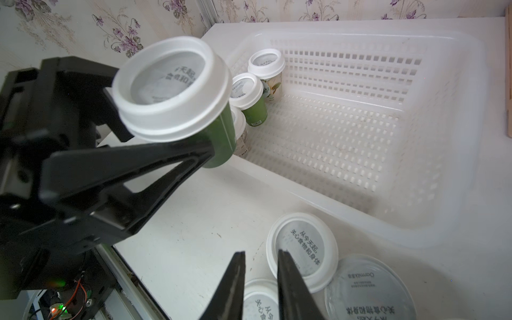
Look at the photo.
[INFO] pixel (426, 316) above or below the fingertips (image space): below
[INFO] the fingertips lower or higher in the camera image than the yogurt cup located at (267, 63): lower
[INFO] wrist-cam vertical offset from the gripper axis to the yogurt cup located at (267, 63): up by 8.6 centimetres
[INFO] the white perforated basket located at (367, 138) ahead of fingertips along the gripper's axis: 21.8 centimetres
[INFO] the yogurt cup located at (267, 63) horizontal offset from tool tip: right by 1.7 centimetres
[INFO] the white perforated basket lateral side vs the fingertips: right
